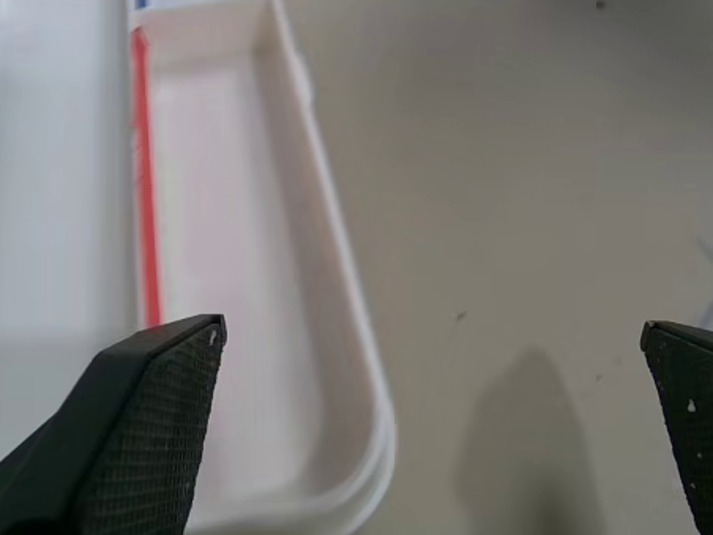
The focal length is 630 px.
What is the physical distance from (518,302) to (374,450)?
1.66 inches

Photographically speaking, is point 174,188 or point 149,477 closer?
point 149,477

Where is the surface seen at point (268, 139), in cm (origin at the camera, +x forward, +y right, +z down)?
(15.0, -2.0, -3.0)

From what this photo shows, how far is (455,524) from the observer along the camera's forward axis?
0.099 m

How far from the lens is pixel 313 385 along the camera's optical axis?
0.114 metres

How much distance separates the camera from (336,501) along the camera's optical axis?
9.9cm

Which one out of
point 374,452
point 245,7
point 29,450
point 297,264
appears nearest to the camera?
point 29,450

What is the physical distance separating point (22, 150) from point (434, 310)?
0.340 ft

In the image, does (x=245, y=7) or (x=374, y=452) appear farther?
(x=245, y=7)

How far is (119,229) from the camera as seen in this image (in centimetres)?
13.6

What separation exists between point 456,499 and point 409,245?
0.174 feet

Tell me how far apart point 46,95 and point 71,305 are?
0.066 metres

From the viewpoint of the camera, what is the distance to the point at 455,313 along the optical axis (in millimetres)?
121

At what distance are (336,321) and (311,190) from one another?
34 mm

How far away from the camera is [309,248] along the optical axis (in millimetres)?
132

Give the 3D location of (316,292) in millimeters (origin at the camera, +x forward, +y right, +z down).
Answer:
(126, -8, 5)

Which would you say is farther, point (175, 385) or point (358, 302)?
point (358, 302)

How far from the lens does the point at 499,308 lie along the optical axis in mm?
122

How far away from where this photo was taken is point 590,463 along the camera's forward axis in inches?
4.04

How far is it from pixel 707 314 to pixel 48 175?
145mm

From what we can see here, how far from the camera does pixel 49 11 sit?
18.3cm

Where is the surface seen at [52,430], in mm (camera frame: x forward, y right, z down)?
(65, -32, 17)

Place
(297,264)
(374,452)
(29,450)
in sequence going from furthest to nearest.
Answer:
(297,264) → (374,452) → (29,450)
